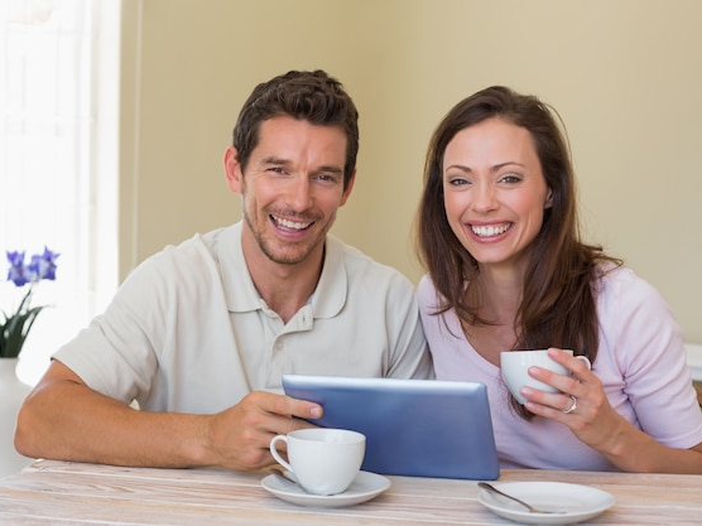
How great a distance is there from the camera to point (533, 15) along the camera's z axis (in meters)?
3.41

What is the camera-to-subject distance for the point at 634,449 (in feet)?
4.95

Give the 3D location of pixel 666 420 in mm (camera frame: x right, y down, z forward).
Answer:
(529, 265, 1650)

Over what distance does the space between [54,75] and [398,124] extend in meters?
1.35

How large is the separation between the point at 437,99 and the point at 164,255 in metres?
2.11

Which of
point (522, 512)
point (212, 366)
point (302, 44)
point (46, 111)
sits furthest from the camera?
point (302, 44)

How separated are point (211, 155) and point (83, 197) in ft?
1.52

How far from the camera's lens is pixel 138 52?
316 centimetres

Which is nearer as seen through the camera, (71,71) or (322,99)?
(322,99)

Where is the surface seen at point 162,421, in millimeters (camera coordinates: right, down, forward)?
(-273, 230, 1420)

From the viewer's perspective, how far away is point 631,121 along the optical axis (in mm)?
3132

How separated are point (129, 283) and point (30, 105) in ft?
5.07

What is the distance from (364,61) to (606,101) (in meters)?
1.11

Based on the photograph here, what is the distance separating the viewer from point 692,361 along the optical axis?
2546mm

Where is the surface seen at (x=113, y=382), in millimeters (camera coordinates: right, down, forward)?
(-395, 199, 1627)

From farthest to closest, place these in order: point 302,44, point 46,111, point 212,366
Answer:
1. point 302,44
2. point 46,111
3. point 212,366

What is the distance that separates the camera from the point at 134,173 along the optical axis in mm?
3183

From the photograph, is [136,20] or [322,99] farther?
[136,20]

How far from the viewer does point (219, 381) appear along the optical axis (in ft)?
5.78

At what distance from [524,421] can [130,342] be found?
2.28 feet

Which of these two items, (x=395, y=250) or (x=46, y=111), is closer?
(x=46, y=111)

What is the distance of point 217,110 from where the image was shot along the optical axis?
3.40 meters

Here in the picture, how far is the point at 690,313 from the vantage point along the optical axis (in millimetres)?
3006
